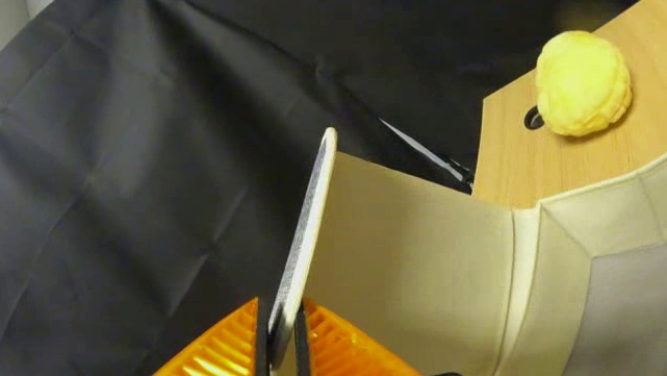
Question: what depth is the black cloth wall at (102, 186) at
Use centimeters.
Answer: 71.6 cm

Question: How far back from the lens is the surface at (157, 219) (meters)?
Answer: 0.730 m

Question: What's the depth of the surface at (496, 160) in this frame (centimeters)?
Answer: 60.1 cm

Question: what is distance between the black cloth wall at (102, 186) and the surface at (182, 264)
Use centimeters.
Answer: 30.8 cm

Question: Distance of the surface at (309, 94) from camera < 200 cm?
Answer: yes

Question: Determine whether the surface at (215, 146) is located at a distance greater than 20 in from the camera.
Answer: yes

